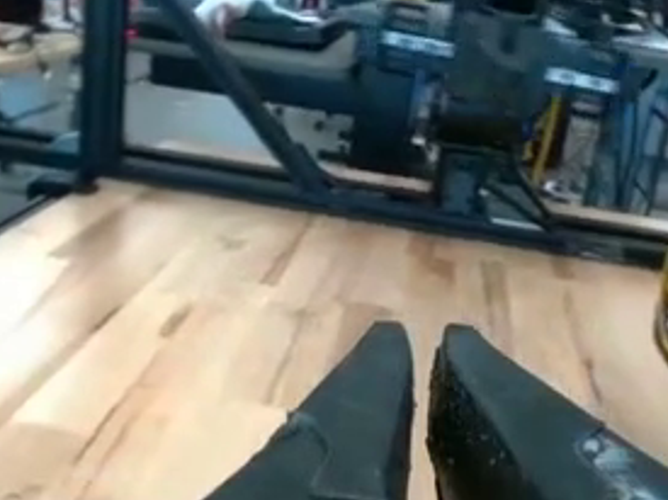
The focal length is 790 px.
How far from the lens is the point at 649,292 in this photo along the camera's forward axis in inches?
26.93

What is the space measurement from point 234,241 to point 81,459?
12.23 inches

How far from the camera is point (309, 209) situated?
77.0 cm

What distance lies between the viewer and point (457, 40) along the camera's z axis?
0.569m

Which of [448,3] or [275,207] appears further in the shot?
[275,207]

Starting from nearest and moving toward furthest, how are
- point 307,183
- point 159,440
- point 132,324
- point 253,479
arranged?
point 253,479, point 159,440, point 132,324, point 307,183

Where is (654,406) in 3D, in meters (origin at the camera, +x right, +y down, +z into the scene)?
(0.204, 0.099, 0.498)

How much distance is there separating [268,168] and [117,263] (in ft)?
0.831

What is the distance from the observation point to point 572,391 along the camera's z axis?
0.505 meters

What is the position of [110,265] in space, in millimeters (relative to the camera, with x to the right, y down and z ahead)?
(-168, 11, 597)

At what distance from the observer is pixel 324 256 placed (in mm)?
666

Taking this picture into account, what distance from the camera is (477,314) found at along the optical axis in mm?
600

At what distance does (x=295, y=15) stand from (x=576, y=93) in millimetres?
667

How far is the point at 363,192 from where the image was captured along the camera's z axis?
781 millimetres

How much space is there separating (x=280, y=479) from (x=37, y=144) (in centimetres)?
80.2

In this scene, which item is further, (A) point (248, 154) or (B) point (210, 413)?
(A) point (248, 154)

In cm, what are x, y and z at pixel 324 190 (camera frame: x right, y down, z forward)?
(-0.9, -5.8, 76.7)

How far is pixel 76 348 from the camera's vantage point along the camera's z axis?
47.8 centimetres

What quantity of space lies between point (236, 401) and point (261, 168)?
1.339ft

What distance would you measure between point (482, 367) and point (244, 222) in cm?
63.9

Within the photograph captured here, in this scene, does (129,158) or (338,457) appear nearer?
(338,457)

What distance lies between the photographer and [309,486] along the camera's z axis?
64 mm

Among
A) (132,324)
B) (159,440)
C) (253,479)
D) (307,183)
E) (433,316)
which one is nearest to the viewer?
(253,479)
